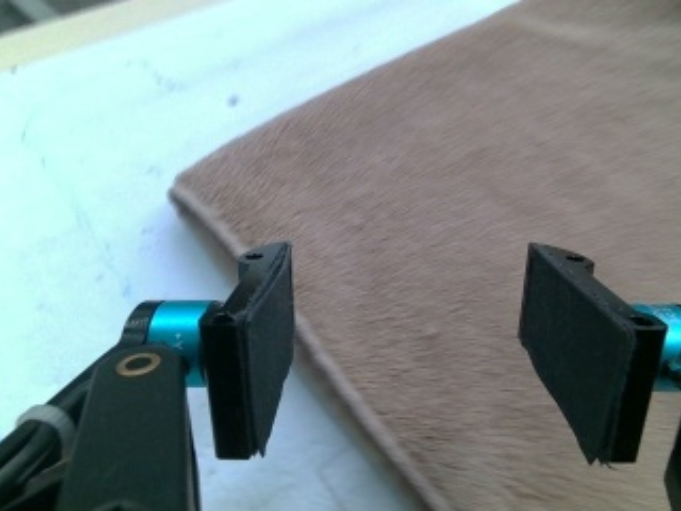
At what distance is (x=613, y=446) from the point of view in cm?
7.1

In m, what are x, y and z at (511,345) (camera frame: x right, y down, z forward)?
(0.061, 0.032, 0.162)

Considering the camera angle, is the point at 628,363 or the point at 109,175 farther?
the point at 109,175

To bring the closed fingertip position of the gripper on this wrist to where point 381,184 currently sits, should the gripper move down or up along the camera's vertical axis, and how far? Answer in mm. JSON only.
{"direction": "up", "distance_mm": 38}

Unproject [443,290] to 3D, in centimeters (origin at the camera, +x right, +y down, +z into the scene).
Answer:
(3.9, 1.3, 17.4)

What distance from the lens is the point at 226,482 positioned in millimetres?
140

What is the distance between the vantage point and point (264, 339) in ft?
0.27

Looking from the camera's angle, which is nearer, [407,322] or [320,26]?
[407,322]

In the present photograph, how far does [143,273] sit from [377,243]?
91mm

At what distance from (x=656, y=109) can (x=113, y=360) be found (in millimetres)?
269

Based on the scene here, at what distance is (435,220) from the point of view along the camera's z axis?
7.44 inches

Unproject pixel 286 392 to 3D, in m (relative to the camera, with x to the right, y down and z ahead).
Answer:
(-0.018, 0.046, 0.155)

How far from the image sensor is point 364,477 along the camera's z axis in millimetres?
140

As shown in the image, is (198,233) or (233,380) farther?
(198,233)

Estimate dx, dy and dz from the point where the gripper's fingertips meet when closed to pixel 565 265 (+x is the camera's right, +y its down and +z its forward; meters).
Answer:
(0.030, -0.006, -0.022)

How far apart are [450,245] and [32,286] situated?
0.525 ft

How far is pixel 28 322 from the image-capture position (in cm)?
17.0

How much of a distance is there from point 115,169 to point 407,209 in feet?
0.44

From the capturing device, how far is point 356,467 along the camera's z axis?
5.58 inches

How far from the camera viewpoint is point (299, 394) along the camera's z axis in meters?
0.15

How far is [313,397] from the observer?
0.15 metres

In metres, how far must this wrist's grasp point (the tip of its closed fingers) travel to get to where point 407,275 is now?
0.07

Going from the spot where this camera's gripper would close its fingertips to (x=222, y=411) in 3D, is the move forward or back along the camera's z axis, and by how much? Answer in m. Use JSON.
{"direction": "back", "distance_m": 0.038}

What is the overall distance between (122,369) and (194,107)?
20.0 centimetres

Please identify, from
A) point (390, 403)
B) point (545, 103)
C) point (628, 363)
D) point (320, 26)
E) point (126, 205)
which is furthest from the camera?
point (320, 26)

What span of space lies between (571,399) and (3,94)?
11.47 inches

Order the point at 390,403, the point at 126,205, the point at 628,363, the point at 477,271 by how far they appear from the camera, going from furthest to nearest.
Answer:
the point at 126,205
the point at 477,271
the point at 390,403
the point at 628,363
